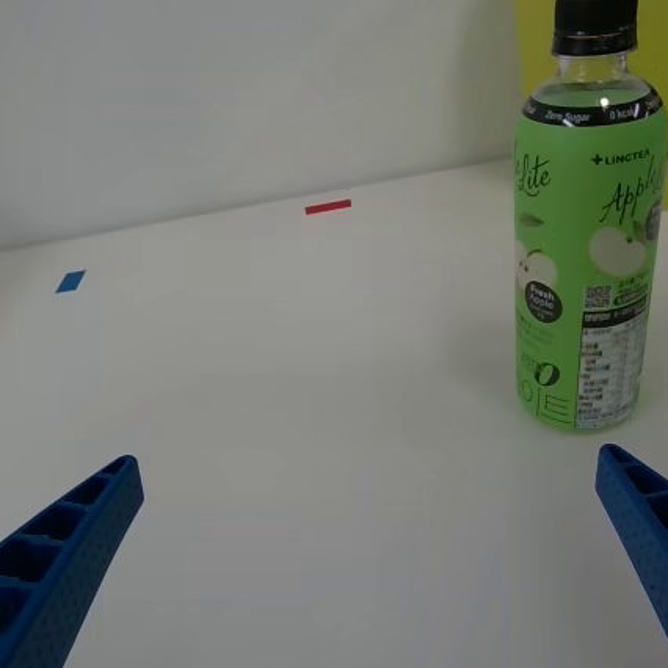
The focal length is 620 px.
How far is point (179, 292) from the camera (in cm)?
51.0
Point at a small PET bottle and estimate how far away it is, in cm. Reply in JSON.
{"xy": [591, 225], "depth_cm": 25.3}
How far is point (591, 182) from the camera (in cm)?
24.4
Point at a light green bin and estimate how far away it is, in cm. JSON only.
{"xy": [659, 8], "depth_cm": 41.3}
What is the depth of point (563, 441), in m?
0.318
